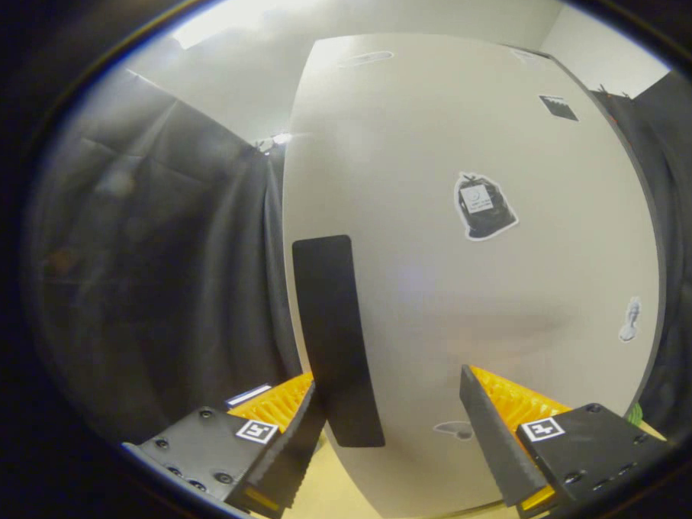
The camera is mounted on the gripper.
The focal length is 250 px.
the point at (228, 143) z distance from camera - 73.6 centimeters
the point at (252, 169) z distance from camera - 87.2 centimeters
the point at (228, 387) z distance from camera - 60.3 centimeters
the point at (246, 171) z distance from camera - 83.6 centimeters
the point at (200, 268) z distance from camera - 64.7 centimeters
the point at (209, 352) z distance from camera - 60.1 centimeters
